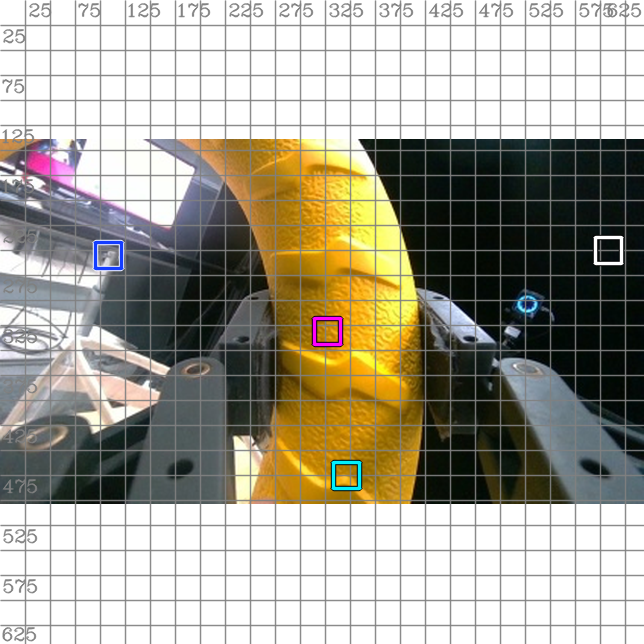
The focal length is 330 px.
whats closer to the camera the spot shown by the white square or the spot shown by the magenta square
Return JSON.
{"result": "spot shown by the magenta square"}

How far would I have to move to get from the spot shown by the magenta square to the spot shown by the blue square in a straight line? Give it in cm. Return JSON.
{"result_cm": 196.2}

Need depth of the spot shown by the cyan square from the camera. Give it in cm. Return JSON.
{"result_cm": 8.1}

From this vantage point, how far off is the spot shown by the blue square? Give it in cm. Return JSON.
{"result_cm": 167.6}

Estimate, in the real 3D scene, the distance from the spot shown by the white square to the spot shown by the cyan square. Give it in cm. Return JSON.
{"result_cm": 120.2}

